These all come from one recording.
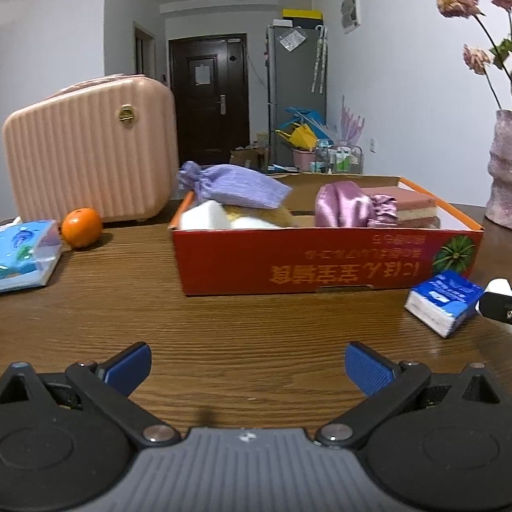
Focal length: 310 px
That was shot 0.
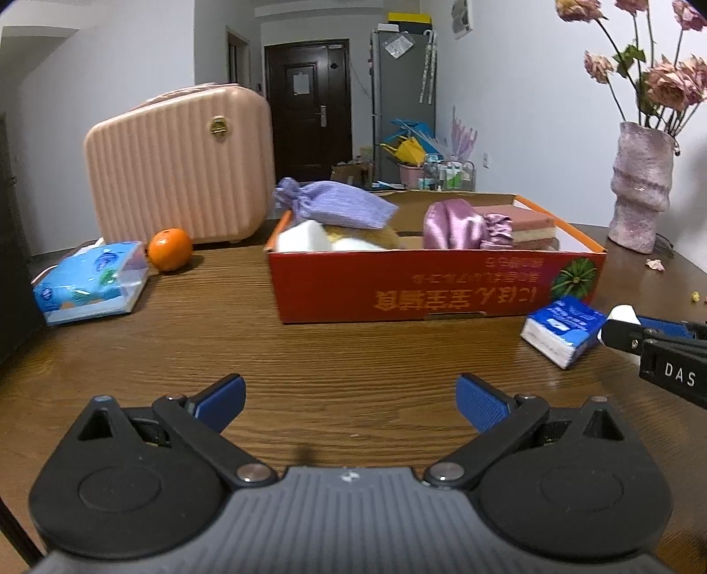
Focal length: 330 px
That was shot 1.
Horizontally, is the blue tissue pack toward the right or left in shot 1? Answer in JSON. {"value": "left"}
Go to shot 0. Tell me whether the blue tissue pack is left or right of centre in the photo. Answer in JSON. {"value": "left"}
